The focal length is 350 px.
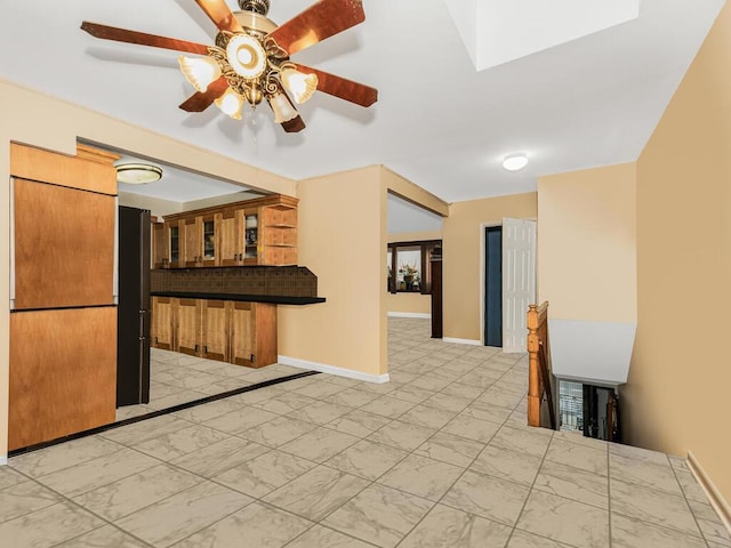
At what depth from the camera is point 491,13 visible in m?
2.11

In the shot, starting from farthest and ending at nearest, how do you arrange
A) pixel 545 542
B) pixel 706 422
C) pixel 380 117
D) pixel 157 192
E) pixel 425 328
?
pixel 425 328 → pixel 157 192 → pixel 380 117 → pixel 706 422 → pixel 545 542

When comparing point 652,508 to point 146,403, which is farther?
point 146,403

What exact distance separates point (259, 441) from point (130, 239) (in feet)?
7.15

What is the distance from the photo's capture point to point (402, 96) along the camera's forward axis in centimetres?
254

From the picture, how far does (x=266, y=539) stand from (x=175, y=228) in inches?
213

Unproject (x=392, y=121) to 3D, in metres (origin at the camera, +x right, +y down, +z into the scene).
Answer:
(0.22, -1.27, 2.95)

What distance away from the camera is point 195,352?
5273mm

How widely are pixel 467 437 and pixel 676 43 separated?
2.78 meters

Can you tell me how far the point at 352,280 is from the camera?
4.21 metres

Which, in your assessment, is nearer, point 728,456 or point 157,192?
point 728,456

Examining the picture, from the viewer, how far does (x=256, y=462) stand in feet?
7.45

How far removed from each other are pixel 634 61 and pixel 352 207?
2.77 meters

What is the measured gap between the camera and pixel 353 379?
162 inches

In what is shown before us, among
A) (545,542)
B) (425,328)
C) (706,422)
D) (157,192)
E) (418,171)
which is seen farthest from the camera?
(425,328)

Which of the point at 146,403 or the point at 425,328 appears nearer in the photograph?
the point at 146,403

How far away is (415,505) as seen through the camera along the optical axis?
185cm

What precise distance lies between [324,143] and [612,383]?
507cm

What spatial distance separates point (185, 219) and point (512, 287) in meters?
5.23

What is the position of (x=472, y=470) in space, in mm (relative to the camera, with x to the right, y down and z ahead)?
(658, 1214, 2182)

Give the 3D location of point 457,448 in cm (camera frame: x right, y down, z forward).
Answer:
(64, 122, 248)

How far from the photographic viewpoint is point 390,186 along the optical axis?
4297mm

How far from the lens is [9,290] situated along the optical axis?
90.7 inches
